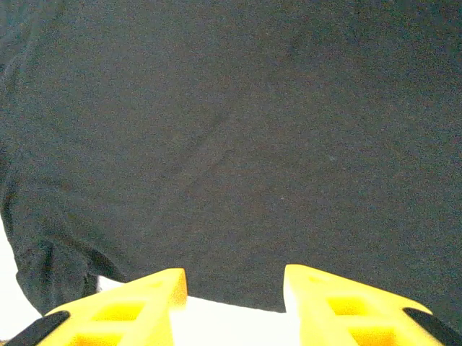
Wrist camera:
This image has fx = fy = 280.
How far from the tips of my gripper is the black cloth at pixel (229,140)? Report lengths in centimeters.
15.6 centimetres
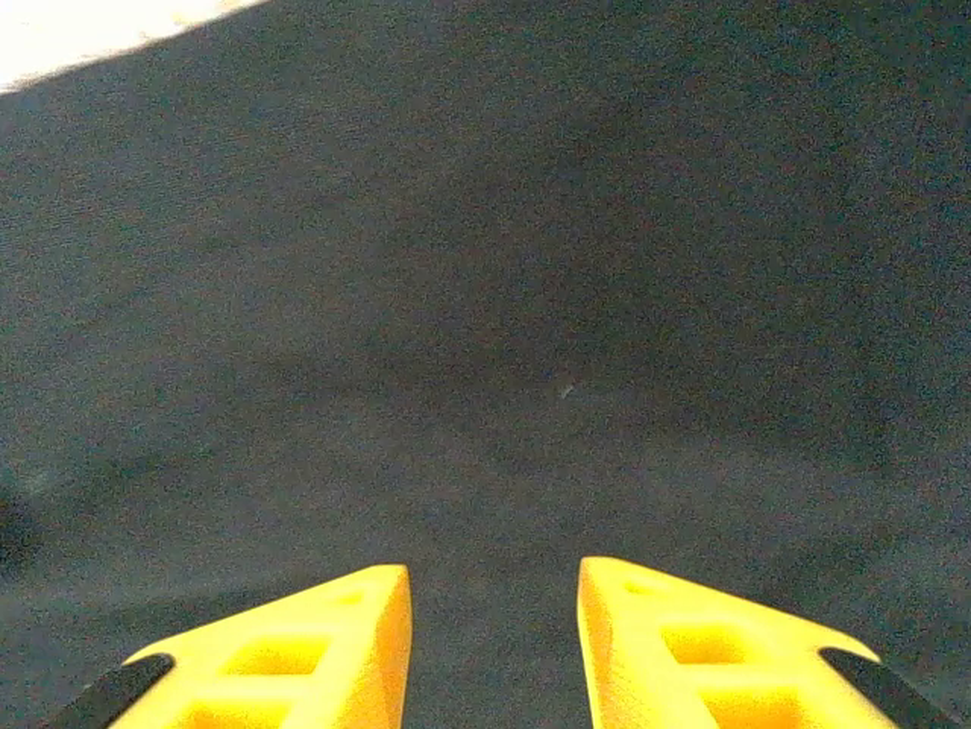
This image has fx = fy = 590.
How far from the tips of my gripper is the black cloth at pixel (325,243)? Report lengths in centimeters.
8.7 centimetres
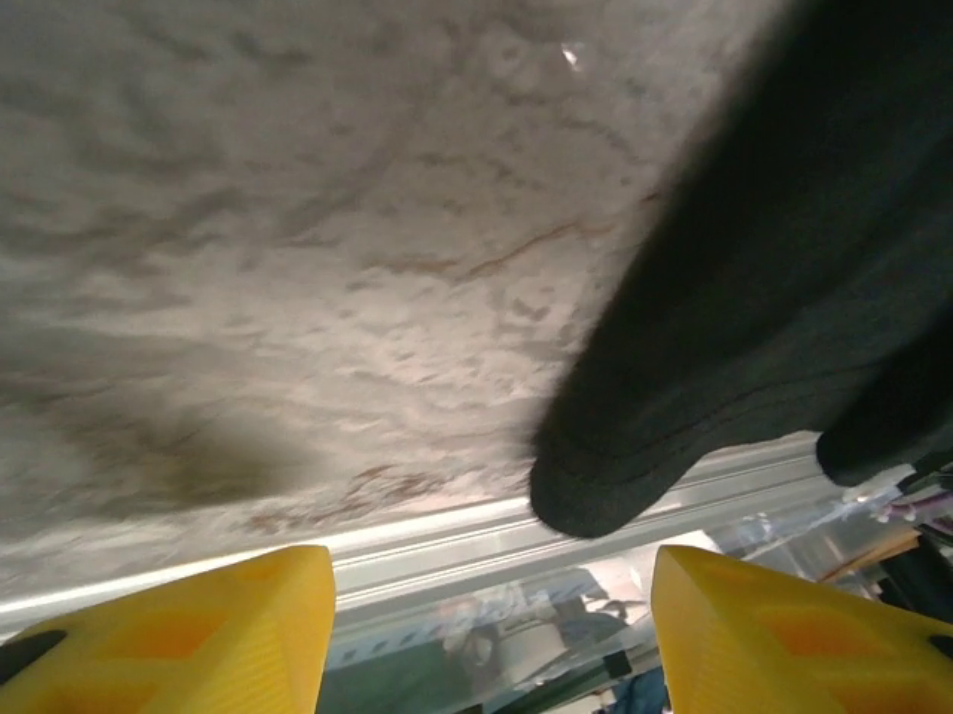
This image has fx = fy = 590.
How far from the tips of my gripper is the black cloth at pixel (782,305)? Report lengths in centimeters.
6.0 centimetres
